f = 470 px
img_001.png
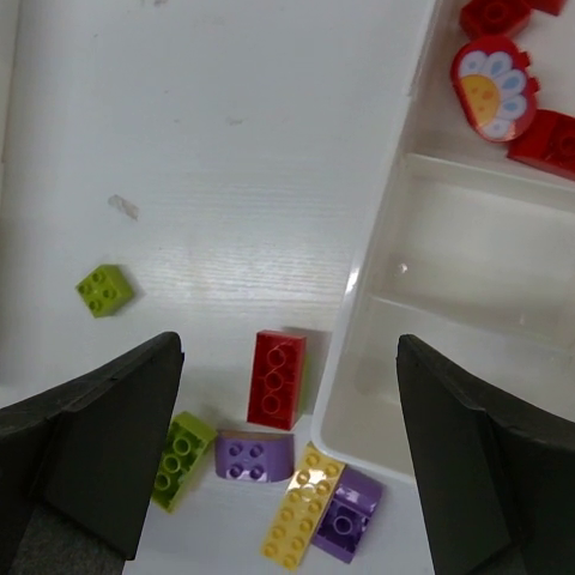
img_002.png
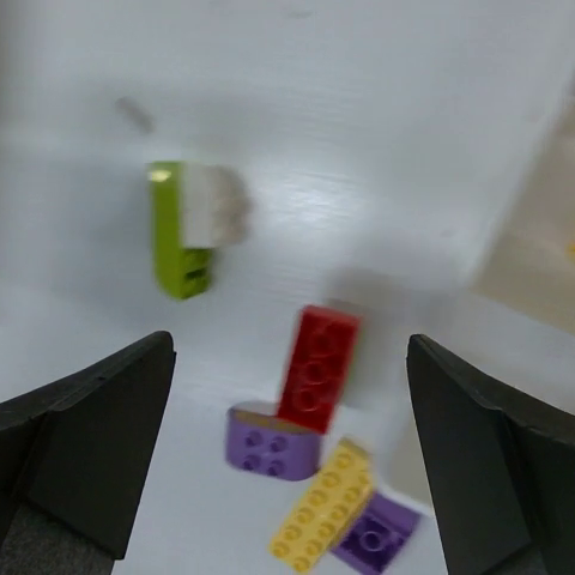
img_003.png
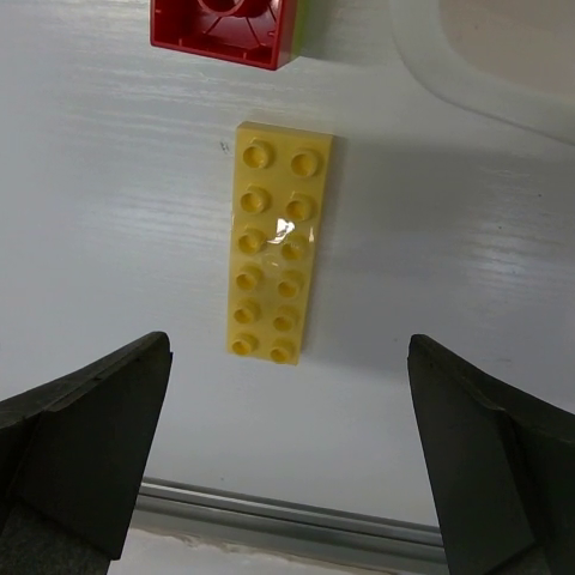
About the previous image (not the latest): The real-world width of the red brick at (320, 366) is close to 32 millimeters.
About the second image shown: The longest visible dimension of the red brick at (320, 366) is 66 millimeters.
